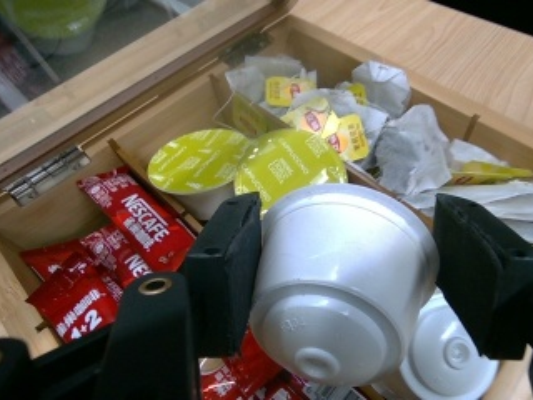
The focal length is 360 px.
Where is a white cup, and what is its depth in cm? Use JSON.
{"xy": [348, 267], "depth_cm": 7.2}
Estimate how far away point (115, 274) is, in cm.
16.2
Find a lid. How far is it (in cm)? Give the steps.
Pixel: (290, 162)
Edges: (236, 184), (332, 147)
Size in pixels = √((332 - 236)² + (184 - 147)²) = 103 px
Actual size ≈ 4.9 cm
Depth = focal length × actual size / size in pixels = 360 × 4.9 / 103 = 17.1 cm
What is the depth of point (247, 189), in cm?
16.8
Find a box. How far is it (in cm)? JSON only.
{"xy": [145, 97], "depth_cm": 20.5}
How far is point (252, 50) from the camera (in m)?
0.235
